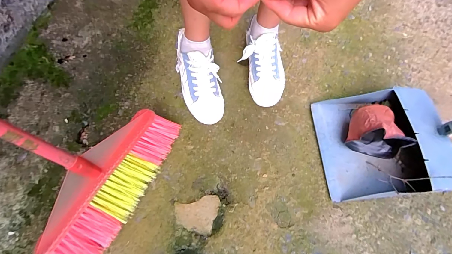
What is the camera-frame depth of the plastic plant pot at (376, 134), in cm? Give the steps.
Edge pixels: (344, 142), (417, 142)
Physical span across the line of sight ≈ 16.2 cm
Apparent span = 417 − 344 = 73 px
Focal length ≈ 230 px
Depth = focal length × physical span / apparent span = 230 × 16.2 / 73 = 51.0 cm
